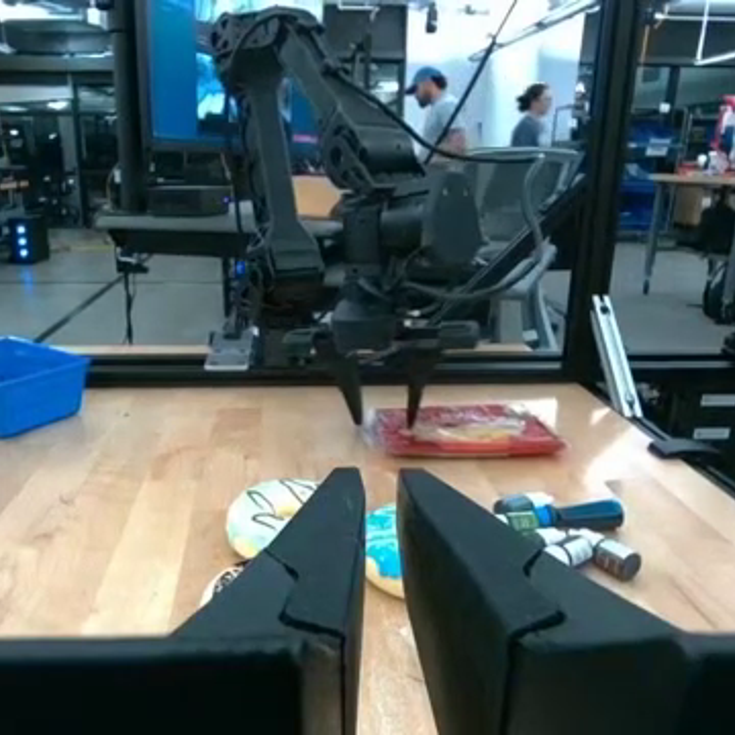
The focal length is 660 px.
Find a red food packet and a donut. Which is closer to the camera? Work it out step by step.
Red food packet: at (488, 429), depth ≈ 60.0 cm
Donut: at (266, 503), depth ≈ 45.9 cm
Comparison: 45.9 < 60.0
Closer: donut
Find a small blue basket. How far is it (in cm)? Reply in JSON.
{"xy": [54, 390], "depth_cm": 62.7}
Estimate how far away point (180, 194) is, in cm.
119.8
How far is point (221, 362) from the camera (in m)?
0.758
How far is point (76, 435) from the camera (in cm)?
61.1
